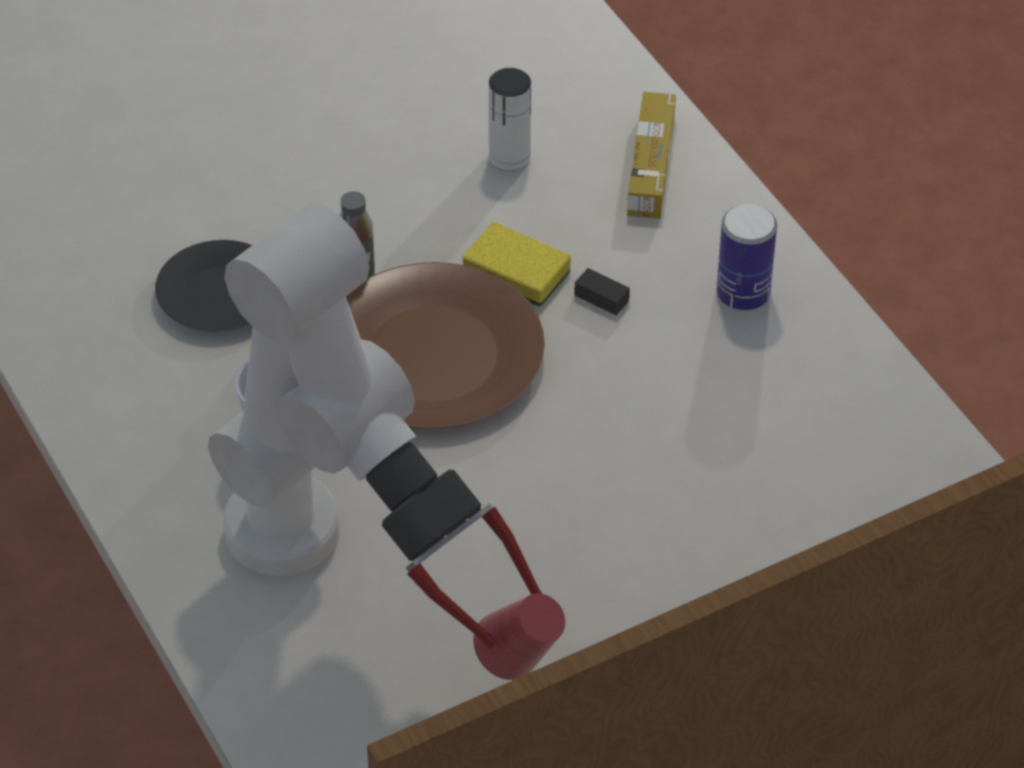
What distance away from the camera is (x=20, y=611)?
414.0cm

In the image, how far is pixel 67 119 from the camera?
3696 millimetres

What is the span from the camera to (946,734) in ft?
9.496

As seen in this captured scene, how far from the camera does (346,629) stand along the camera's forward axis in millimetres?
3151

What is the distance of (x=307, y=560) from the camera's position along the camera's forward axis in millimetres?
3188

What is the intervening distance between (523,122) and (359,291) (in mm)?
310

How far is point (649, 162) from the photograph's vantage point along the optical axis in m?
3.585

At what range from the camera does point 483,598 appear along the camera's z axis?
3.180m

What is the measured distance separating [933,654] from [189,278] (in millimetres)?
1150

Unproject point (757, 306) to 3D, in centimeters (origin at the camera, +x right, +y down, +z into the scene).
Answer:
(29.5, -9.3, 346.6)

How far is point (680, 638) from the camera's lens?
251.1 centimetres

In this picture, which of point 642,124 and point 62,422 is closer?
point 62,422

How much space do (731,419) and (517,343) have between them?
0.272 meters

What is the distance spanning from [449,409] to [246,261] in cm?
58.3

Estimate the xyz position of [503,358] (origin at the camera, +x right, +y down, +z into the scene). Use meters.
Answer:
(-0.010, -0.030, 3.410)

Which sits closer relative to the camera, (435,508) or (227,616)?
(435,508)

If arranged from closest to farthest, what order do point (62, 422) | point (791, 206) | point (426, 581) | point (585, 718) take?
point (585, 718)
point (426, 581)
point (62, 422)
point (791, 206)
